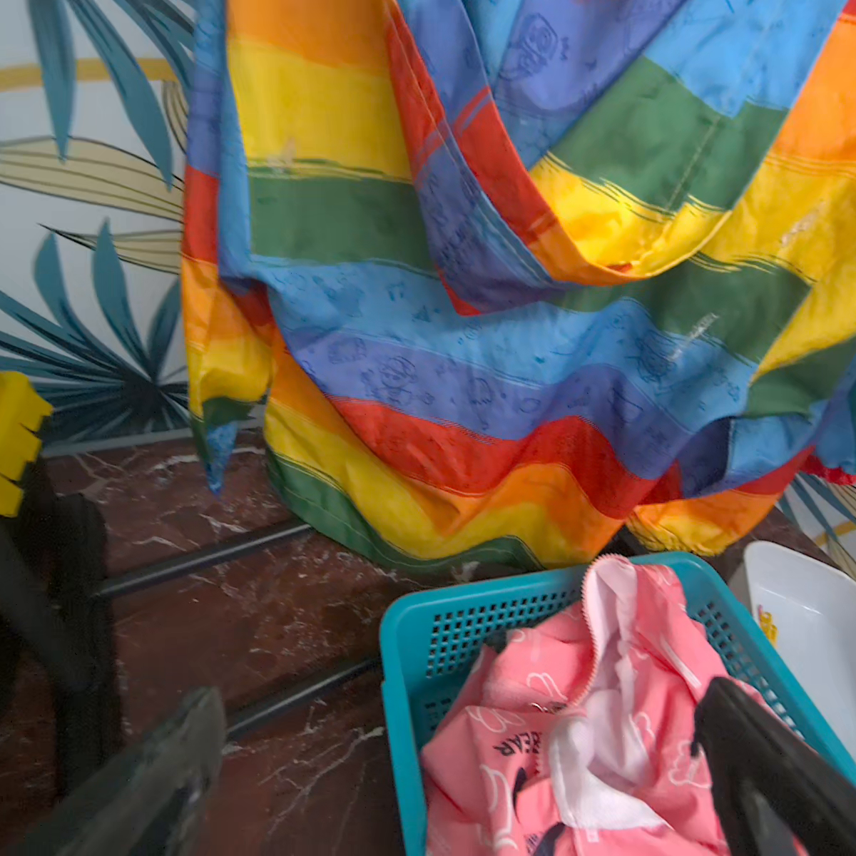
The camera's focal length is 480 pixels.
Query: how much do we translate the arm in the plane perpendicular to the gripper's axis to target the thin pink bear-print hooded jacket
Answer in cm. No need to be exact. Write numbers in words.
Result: six centimetres to the right / twenty centimetres down
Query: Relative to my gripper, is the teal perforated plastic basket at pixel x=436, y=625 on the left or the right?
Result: left
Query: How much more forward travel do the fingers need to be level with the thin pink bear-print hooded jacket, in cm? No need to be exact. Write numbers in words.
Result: ten centimetres
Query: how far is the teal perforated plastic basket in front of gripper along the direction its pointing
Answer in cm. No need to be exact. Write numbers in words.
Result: twenty-three centimetres
